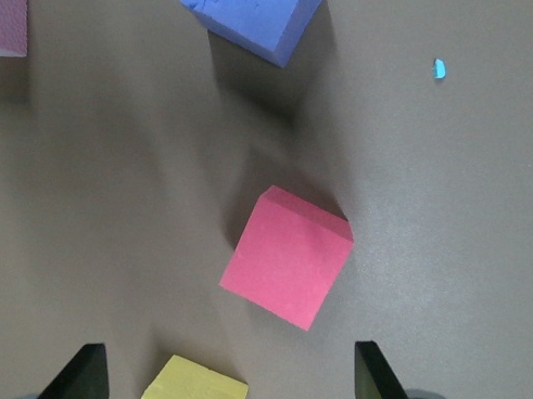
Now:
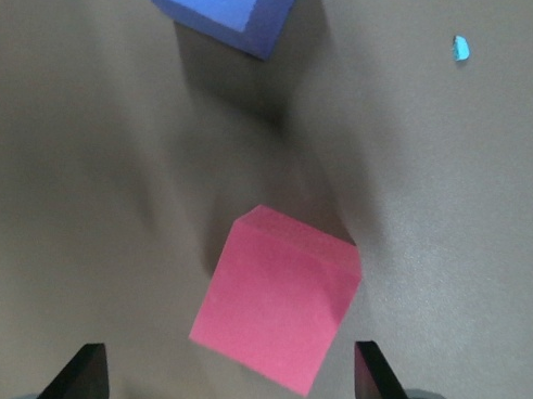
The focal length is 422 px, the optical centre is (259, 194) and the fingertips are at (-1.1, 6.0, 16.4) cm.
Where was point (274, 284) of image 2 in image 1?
[287, 245]
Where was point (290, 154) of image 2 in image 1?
[298, 145]
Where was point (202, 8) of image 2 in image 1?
[242, 30]
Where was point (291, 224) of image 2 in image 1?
[299, 201]
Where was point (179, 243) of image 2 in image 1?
[204, 213]
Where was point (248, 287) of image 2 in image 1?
[267, 247]
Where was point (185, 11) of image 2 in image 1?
[227, 30]
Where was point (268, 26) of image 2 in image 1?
[290, 44]
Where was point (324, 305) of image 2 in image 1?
[324, 263]
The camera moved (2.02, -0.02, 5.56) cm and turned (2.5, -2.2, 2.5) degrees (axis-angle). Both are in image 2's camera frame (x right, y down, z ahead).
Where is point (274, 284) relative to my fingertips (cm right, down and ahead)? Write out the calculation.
Same point in image 1: (287, 245)
Lens distortion: small
Without the rotation = (287, 245) rotated by (-2.5, 2.2, -2.5) degrees = (306, 262)
Shift in x = 306 - 274 = 32 px
Pixels from centre = 306 - 259 = 47 px
Depth = (focal length * move right - pixels from centre * move ahead) / shift = (422 * 2.02 - 47 * 5.56) / 32 = (852.44 - 261.32) / 32 = 591.12 / 32 = 18.5 cm
Right of the camera = (x - centre x) * depth / focal length = (274 - 259) * 18.5 / 422 = 0.7 cm
Down from the camera = (y - centre y) * depth / focal length = (284 - 194) * 18.5 / 422 = 3.9 cm
From the fingertips = (right, down, depth) - fingertips = (0.7, 3.9, 18.5) - (-1.1, 6.0, 16.4) = (1.8, -2.1, 2.1) cm
Between the fingers? no
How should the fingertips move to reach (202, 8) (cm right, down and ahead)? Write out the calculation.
Same point in image 1: (242, 30)
Lens distortion: small
Without the rotation = (242, 30) rotated by (-2.5, 2.2, -2.5) degrees = (252, 52)
Shift in x = 252 - 202 = 50 px
Pixels from centre = 252 - 259 = -7 px
Depth = (focal length * move right - pixels from centre * move ahead) / shift = (422 * 2.02 - (-7) * 5.56) / 50 = (852.44 - (-38.92)) / 50 = 891.36 / 50 = 17.8 cm
Right of the camera ~ -2.4 cm
Down from the camera ~ -8.0 cm
From the fingertips = (right, down, depth) - fingertips = (-2.4, -8.0, 17.8) - (-1.1, 6.0, 16.4) = (-1.3, -14.0, 1.4) cm
Between the fingers? no
